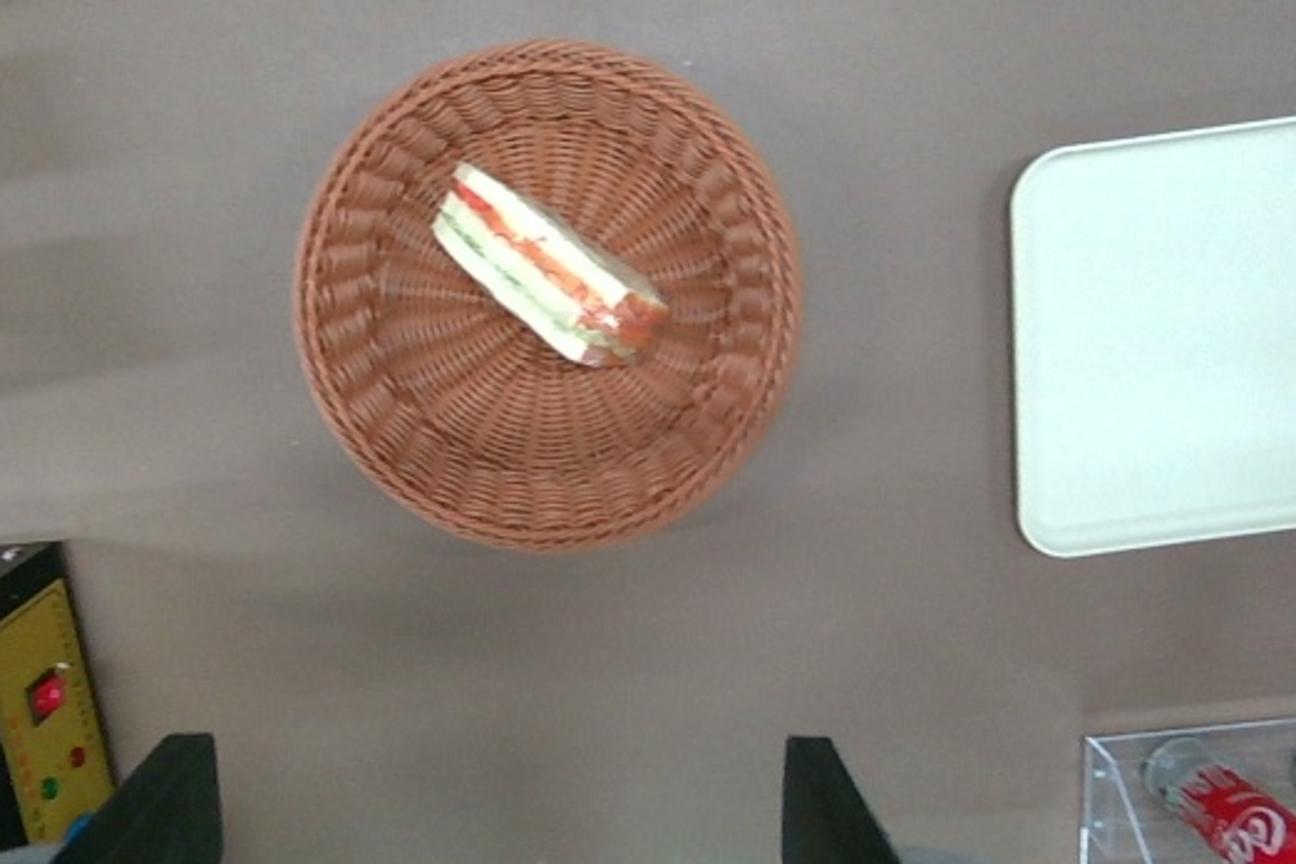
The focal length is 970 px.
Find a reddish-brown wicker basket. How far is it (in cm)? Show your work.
Position in the image: (520, 448)
Endpoints: (435, 522), (660, 71)
Size in the image = sqrt((660 - 435)**2 + (522 - 71)**2) = 504 px
True size ~ 29.2 cm
Depth = focal length * true size / size in the image = 970 * 29.2 / 504 = 56.2 cm
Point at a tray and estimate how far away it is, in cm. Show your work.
Position in the image: (1188, 261)
Endpoints: (1188, 131), (1198, 541)
Size in the image = sqrt((1198 - 1188)**2 + (541 - 131)**2) = 410 px
True size ~ 26.7 cm
Depth = focal length * true size / size in the image = 970 * 26.7 / 410 = 63.2 cm
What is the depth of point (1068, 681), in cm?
67.4
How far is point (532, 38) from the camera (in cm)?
57.5
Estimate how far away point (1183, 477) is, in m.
0.637
